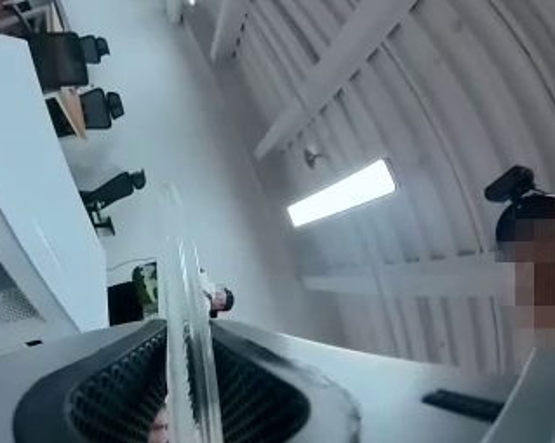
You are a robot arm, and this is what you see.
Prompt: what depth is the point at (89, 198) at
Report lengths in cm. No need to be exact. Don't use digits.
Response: two hundred twenty-three centimetres

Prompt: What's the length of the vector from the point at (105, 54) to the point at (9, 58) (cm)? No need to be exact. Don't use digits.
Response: three hundred fifty-eight centimetres

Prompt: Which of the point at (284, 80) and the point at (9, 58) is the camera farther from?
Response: the point at (284, 80)

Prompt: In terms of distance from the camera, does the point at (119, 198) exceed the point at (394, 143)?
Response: yep

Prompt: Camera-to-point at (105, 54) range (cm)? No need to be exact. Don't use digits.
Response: two hundred fifty-one centimetres

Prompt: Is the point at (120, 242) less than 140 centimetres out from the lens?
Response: nope

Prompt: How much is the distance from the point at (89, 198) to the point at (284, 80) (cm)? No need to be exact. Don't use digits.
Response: two hundred fifty-nine centimetres

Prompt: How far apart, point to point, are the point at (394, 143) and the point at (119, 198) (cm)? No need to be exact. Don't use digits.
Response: two hundred seventy-three centimetres

